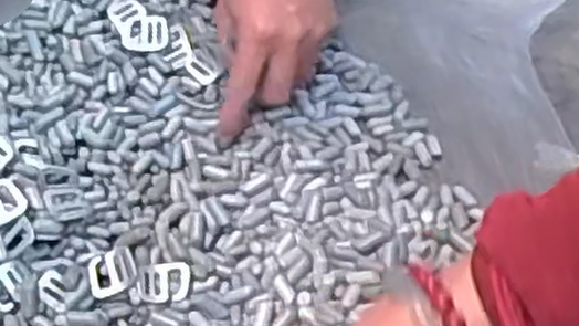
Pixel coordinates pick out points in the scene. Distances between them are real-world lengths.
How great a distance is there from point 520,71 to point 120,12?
0.972 ft

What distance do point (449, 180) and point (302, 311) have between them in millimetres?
154

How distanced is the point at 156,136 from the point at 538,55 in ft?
0.972

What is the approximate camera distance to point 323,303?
515 mm

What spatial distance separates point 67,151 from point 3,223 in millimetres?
69

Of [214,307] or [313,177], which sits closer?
[214,307]

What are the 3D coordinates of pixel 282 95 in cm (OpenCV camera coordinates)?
(-0.5, -4.6, 60.2)

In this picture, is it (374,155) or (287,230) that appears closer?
(287,230)

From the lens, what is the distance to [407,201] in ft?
1.871

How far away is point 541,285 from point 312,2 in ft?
0.926

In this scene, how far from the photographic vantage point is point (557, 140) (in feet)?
2.053

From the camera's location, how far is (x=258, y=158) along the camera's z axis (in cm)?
59.6

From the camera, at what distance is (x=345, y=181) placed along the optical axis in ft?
1.931

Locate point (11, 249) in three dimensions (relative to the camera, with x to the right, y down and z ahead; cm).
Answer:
(-17.3, 5.4, 53.2)

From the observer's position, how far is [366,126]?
63.4 cm

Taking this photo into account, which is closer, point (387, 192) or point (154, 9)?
point (387, 192)

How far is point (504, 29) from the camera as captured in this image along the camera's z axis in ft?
2.246

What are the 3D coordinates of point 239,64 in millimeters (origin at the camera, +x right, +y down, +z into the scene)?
(-34, -66, 582)

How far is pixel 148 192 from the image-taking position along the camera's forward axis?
0.573m

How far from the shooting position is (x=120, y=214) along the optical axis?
0.558 meters

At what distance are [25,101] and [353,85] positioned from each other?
238 mm
